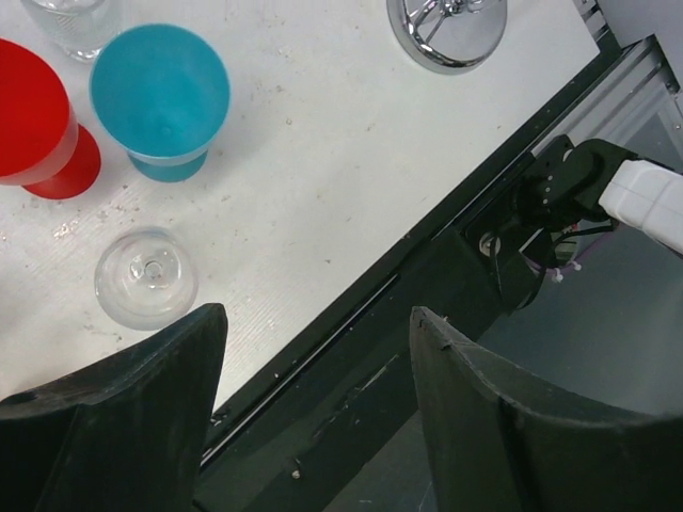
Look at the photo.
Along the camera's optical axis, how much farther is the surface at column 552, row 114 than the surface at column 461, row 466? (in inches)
The extra depth of the surface at column 552, row 114 over the surface at column 461, row 466 is 20.0 inches.
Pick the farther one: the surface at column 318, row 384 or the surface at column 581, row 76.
In terms of distance to the camera, between the surface at column 318, row 384 and the surface at column 581, row 76 the larger belongs to the surface at column 581, row 76.
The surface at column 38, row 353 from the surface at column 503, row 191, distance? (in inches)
Taking depth into account, the surface at column 38, row 353 and the surface at column 503, row 191 are 20.6 inches apart.
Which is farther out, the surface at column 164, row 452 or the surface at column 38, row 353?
Of the surface at column 164, row 452 and the surface at column 38, row 353, the one sitting further away is the surface at column 38, row 353.
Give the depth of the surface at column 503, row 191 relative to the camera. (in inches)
The depth of the surface at column 503, row 191 is 22.2 inches.
